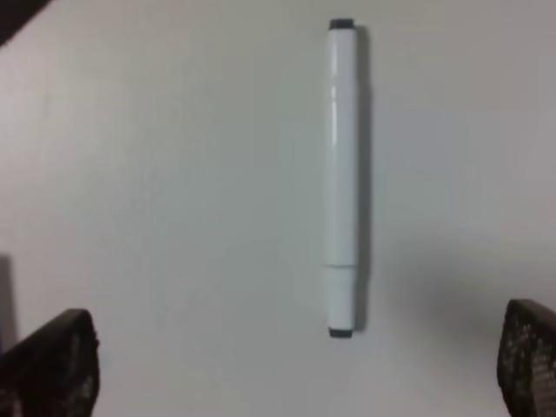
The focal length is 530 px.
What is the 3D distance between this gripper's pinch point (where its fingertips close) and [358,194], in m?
0.148

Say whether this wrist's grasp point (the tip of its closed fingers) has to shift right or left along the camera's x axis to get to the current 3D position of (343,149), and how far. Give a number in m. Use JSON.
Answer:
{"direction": "right", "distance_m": 0.028}

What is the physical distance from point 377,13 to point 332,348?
0.169m

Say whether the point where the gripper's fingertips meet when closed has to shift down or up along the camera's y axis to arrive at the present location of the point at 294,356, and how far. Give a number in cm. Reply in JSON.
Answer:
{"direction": "down", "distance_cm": 4.7}

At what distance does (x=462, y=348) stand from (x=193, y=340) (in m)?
0.138

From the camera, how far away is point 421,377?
274mm

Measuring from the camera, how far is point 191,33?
266 millimetres

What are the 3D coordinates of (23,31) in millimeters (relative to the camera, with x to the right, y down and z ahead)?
(-129, -90, 269)

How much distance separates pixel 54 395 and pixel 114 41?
0.670ft

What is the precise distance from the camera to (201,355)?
0.912 ft

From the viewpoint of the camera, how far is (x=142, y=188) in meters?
0.273

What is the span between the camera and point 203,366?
0.913 feet

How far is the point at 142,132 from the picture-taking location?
0.271 meters

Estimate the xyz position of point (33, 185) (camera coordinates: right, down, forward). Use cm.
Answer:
(-12.7, -1.2, 27.6)

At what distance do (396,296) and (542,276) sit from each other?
0.072 meters

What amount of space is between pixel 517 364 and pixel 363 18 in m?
0.192

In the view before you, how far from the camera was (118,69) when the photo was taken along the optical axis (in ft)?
0.883

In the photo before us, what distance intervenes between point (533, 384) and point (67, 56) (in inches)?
9.95

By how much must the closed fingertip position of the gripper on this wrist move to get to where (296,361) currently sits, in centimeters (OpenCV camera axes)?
(0.6, 4.9, 15.6)

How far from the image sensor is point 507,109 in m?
0.260

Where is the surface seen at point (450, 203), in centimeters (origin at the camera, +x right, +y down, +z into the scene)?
(8.5, -0.3, 26.5)

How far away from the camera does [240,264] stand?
27.3 centimetres
